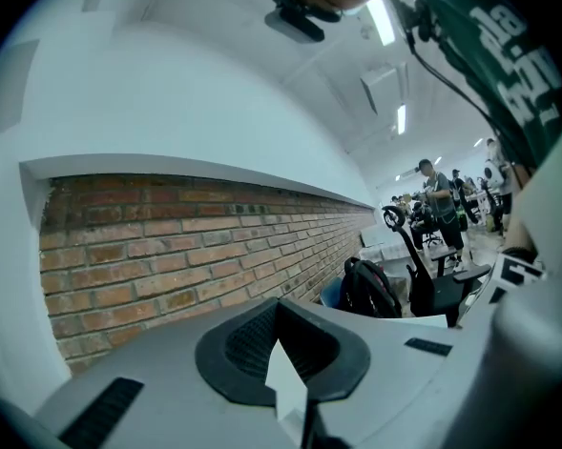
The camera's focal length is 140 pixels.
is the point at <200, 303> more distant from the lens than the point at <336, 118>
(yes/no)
no
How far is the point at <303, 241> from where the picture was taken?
The depth is 89.0 cm.
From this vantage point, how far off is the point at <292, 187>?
Close to 84.3 cm.
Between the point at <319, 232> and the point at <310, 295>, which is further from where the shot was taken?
It's the point at <319, 232>.
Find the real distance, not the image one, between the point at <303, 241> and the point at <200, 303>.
Roughly 66.0 cm.
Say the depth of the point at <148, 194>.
Maybe 36.7 cm.
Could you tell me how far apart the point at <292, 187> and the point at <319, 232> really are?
It comes to 42.1 cm.
